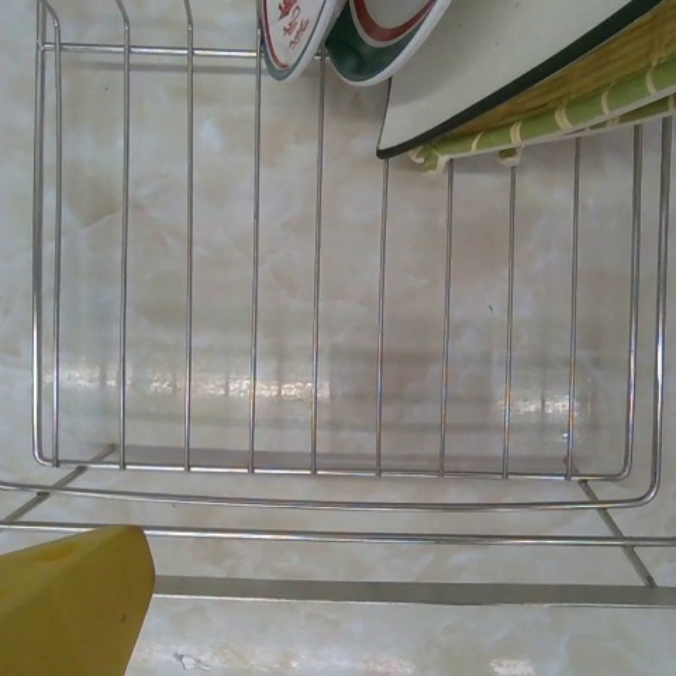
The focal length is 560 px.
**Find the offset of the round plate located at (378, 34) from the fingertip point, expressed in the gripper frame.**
Move 0.016 m to the left, 0.088 m up and 0.180 m forward.

